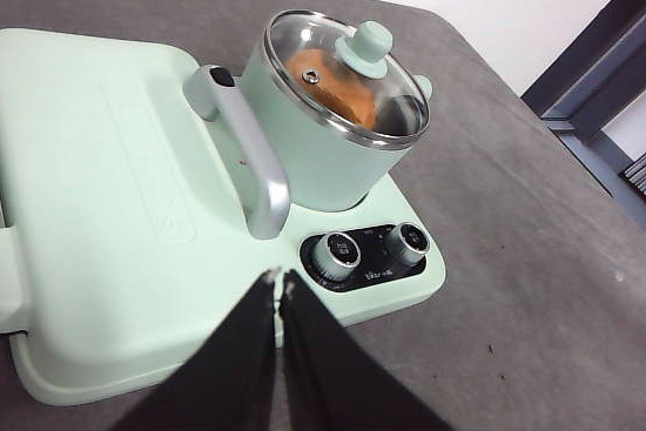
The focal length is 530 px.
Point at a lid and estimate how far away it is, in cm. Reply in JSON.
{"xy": [336, 68], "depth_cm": 43.3}
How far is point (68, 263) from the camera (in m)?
0.280
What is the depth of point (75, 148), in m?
0.333
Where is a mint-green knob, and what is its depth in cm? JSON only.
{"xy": [362, 51], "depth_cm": 42.2}
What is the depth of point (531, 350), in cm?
53.7
